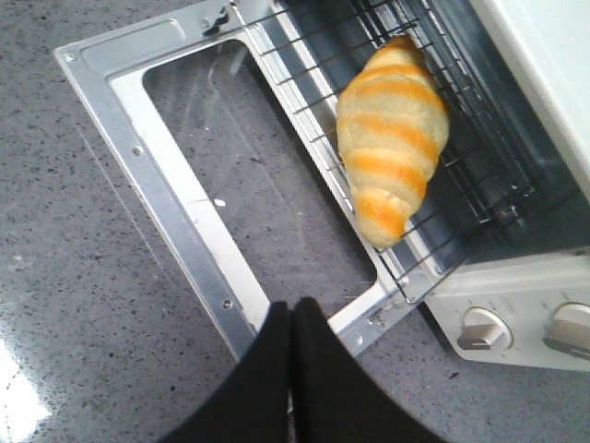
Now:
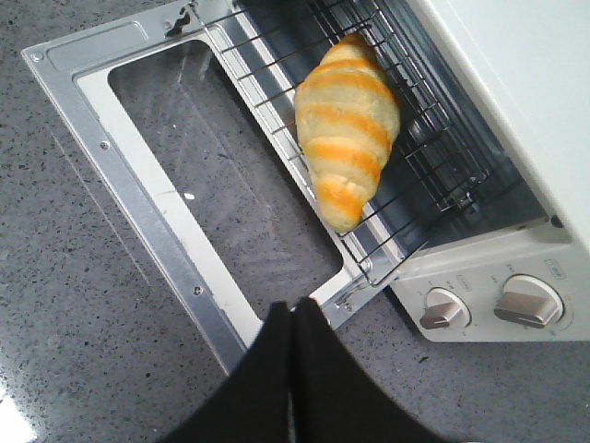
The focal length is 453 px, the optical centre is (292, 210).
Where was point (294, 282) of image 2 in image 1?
[324, 294]
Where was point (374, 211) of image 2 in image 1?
[414, 226]
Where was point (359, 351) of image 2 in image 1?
[389, 366]
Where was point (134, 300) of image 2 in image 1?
[160, 310]
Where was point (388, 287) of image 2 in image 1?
[423, 303]
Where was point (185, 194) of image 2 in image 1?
[216, 200]
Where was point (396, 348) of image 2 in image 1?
[427, 363]
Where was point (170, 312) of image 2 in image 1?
[197, 323]
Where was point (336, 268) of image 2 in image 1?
[368, 280]
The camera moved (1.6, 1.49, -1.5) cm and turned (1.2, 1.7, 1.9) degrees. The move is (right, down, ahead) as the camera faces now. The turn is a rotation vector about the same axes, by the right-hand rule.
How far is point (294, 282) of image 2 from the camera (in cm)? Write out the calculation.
Same point in image 1: (324, 294)
Lens distortion: small
Corrected for the turn = (324, 294) rotated by (-1.2, -1.7, -1.9) degrees = (314, 303)
Parallax in y = 303 - 282 = 21 px
Pixels from centre = 303 - 210 = 93 px
Depth = (focal length * move down - pixels from centre * move ahead) / parallax = (453 * 1.49 - 93 * (-1.5)) / 21 = (674.97 - (-139.5)) / 21 = 814.47 / 21 = 38.8 cm
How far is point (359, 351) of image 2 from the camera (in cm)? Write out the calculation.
Same point in image 1: (389, 366)
Lens distortion: small
Corrected for the turn = (389, 366) rotated by (-1.2, -1.7, -1.9) degrees = (381, 373)
Parallax in x = 381 - 359 = 22 px
Pixels from centre = 381 - 292 = 89 px
Depth = (focal length * move right - pixels from centre * move ahead) / parallax = (453 * 1.6 - 89 * (-1.5)) / 22 = (724.8 - (-133.5)) / 22 = 858.3 / 22 = 39.0 cm
